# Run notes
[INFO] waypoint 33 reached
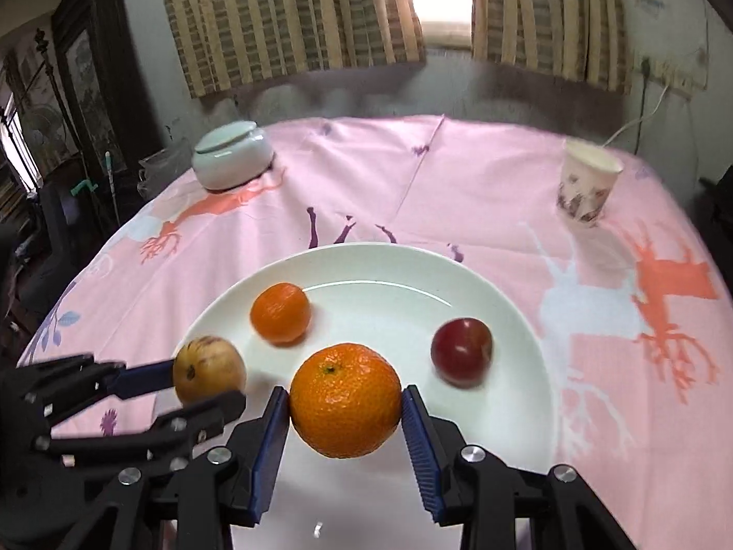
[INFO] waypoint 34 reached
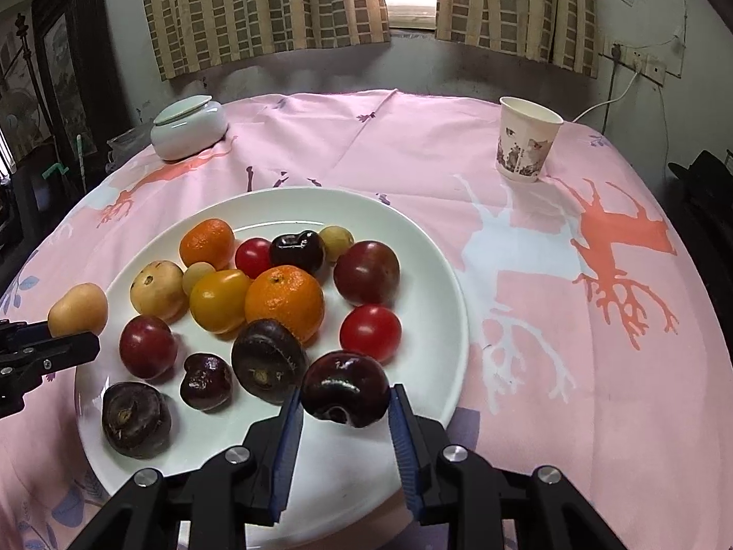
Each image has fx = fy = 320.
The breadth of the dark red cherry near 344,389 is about three centimetres.
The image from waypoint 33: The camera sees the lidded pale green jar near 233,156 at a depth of forty-two centimetres.
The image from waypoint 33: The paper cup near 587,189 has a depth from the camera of twenty-four centimetres.
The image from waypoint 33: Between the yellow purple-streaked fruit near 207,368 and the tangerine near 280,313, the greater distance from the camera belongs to the tangerine.
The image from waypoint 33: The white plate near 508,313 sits nineteen centimetres from the camera.
